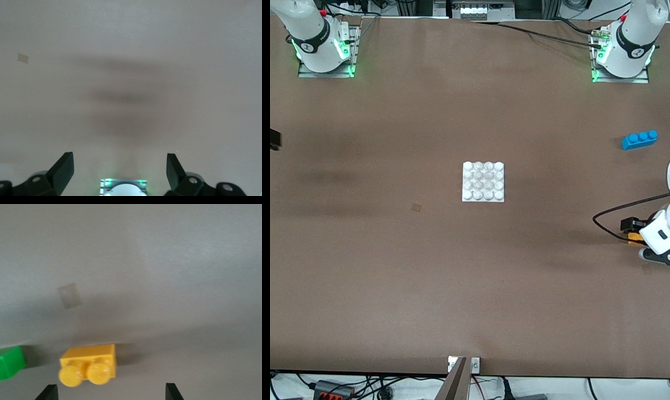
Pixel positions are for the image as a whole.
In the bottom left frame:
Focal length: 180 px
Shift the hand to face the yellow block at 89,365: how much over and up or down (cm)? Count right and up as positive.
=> (-3, 0)
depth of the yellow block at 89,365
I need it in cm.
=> 21
